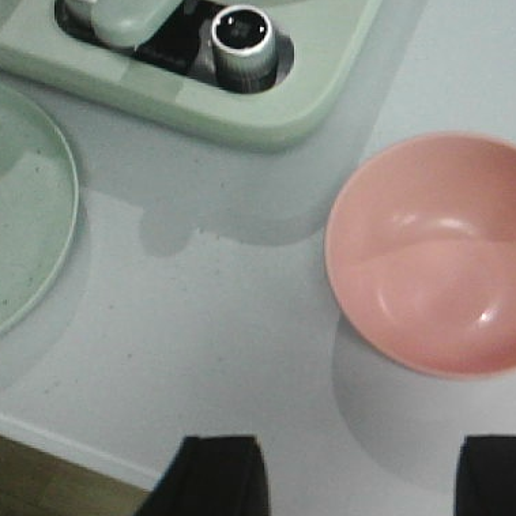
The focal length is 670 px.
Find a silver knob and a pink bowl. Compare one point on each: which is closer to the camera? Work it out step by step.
Silver knob: at (243, 29), depth ≈ 34.1 cm
Pink bowl: at (460, 245), depth ≈ 37.9 cm
Depths: 34.1 < 37.9
Closer: silver knob
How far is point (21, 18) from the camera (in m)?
0.365
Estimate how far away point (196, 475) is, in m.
0.097
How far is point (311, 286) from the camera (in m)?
0.382
